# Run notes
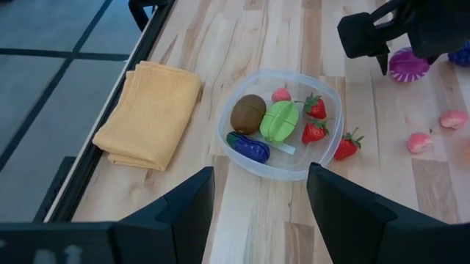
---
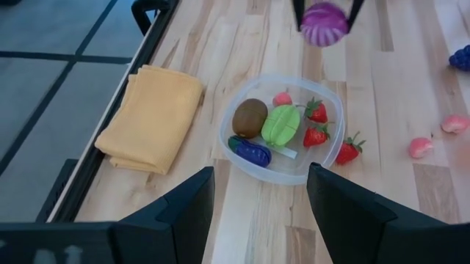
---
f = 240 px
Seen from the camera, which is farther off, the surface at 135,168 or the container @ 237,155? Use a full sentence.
In this photo, of the surface at 135,168 and the container @ 237,155, the more distant one is the surface at 135,168.
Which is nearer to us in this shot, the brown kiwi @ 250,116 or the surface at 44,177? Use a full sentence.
Of the brown kiwi @ 250,116 and the surface at 44,177, the camera is closer to the brown kiwi @ 250,116.
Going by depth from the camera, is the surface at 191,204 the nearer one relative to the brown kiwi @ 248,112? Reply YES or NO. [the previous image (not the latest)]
YES
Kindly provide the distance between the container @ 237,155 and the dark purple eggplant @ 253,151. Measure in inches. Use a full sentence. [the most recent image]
The dark purple eggplant @ 253,151 lies at a distance from the container @ 237,155 of about 1.2 inches.
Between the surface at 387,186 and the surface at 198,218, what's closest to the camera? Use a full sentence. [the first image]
Between the surface at 387,186 and the surface at 198,218, the one closer to the camera is the surface at 198,218.
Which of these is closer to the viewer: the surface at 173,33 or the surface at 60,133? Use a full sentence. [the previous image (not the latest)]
Looking at the surface at 173,33 and the surface at 60,133, the camera sits closer to the surface at 173,33.
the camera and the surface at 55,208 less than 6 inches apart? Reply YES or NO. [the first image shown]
NO
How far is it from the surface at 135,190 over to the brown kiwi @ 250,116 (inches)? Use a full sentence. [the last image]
The estimated distance from the brown kiwi @ 250,116 to the surface at 135,190 is 8.5 inches.
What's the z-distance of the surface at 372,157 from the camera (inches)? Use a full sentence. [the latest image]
The surface at 372,157 sits 13.9 inches from the camera.
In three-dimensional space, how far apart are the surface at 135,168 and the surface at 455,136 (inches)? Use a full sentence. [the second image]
Going straight from the surface at 135,168 to the surface at 455,136 covers 19.5 inches.
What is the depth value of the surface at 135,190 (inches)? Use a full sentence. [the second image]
The surface at 135,190 appears at a camera distance of 14.8 inches.
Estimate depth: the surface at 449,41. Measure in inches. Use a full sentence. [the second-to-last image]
The surface at 449,41 lies at roughly 10.6 inches from the camera.
